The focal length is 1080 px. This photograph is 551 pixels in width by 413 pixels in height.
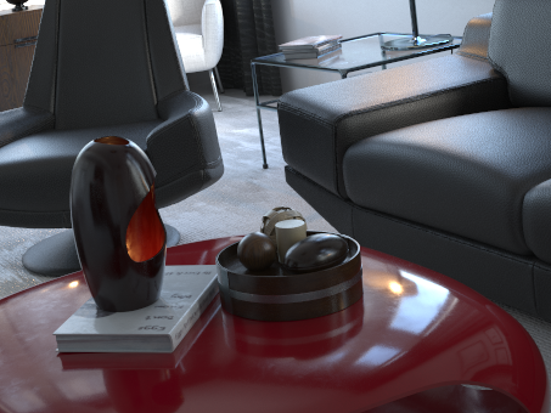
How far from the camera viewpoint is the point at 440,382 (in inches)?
62.5

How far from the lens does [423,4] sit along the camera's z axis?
4.40 meters

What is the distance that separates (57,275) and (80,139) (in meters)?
0.39

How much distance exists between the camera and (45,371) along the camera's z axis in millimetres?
1669

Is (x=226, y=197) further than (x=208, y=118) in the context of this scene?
Yes

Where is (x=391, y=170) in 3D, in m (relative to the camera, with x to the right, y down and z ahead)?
(0.27, -0.09, 2.59)

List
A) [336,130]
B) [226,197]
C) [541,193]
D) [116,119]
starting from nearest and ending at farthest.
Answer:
[541,193] < [336,130] < [116,119] < [226,197]

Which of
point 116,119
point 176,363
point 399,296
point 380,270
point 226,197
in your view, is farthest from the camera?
point 226,197

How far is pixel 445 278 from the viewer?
1.94 metres

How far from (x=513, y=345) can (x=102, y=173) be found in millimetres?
681

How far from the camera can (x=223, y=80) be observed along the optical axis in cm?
578

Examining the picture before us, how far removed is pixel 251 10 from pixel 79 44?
209cm

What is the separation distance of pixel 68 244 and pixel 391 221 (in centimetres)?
100

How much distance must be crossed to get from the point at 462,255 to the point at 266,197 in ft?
3.96

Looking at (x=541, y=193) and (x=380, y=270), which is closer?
(x=380, y=270)

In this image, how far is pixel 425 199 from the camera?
2.50m

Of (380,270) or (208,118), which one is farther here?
(208,118)

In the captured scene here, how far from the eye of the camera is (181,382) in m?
1.58

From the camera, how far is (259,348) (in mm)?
1660

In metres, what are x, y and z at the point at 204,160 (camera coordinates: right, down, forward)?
(-0.19, -0.12, 2.84)

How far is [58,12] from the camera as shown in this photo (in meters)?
3.42

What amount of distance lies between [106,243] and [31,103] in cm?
178

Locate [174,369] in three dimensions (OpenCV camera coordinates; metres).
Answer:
(-0.15, 0.24, 1.61)
